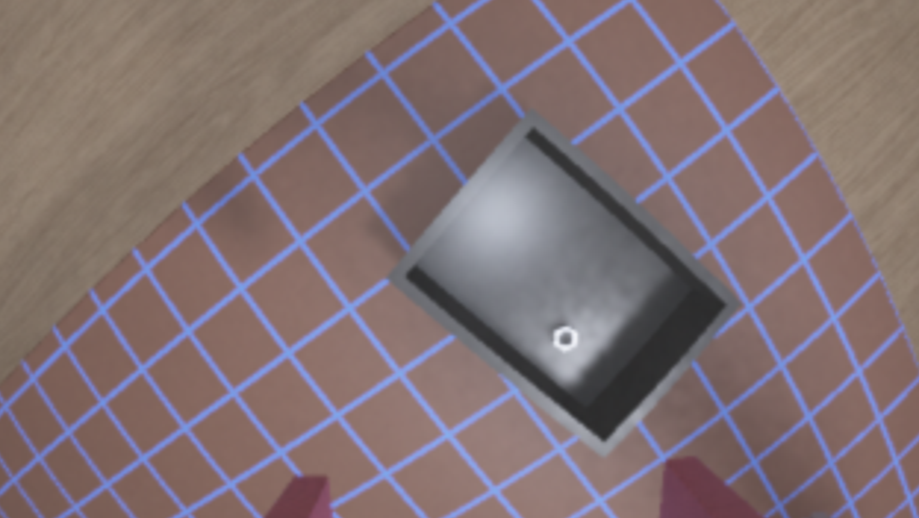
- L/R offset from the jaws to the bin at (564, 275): right by 1.9 inches
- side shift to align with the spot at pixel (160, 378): left by 8.1 inches
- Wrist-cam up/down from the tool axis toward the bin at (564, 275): up
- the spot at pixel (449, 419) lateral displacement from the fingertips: left by 0.6 inches
